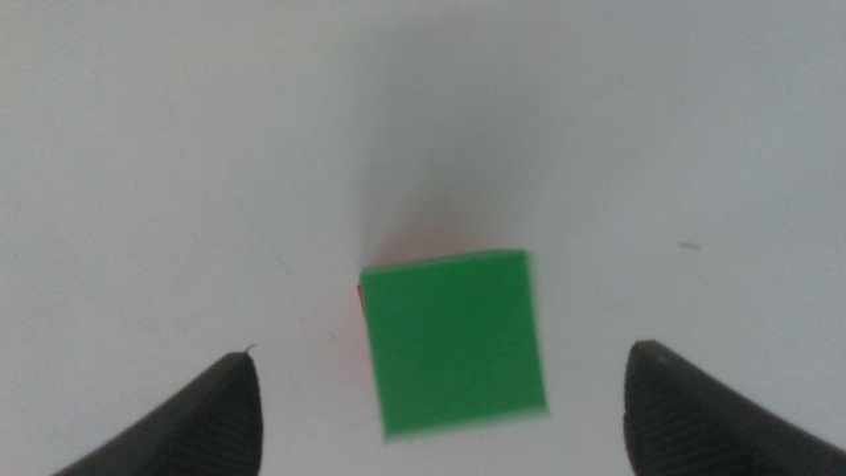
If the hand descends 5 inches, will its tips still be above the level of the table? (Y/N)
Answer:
Y
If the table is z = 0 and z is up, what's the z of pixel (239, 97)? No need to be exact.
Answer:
Approximately 0 inches
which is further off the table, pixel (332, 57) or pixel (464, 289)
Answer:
Pixel (464, 289)
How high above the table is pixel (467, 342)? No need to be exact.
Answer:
Approximately 4 inches
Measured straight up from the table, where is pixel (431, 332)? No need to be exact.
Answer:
Approximately 4 inches
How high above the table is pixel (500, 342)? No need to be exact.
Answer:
Approximately 4 inches
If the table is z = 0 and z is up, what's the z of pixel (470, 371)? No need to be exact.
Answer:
Approximately 4 inches
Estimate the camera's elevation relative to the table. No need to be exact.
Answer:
Approximately 11 inches
